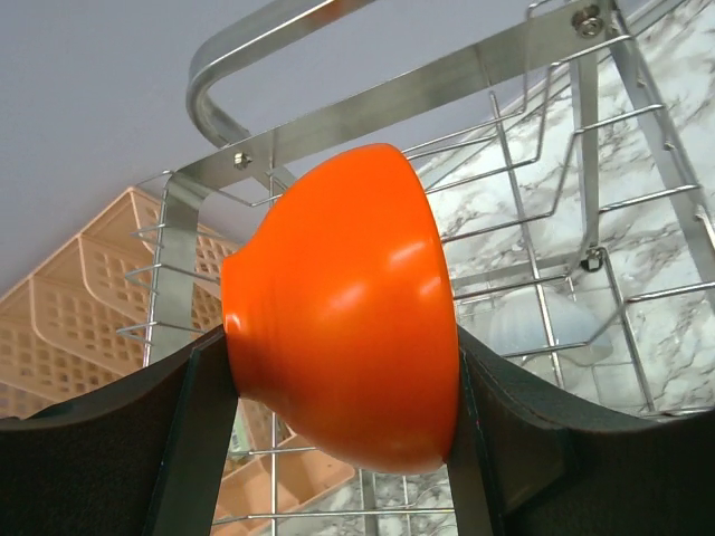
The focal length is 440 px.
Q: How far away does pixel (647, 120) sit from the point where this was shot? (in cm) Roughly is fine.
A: 17
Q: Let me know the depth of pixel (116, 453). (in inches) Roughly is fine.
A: 3
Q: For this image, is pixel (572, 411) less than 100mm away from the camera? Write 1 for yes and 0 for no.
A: 1
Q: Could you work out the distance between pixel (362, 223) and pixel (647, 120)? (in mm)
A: 131
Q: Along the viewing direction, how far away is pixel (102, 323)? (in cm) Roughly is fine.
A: 53
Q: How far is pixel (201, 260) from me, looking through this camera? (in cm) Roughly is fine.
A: 49
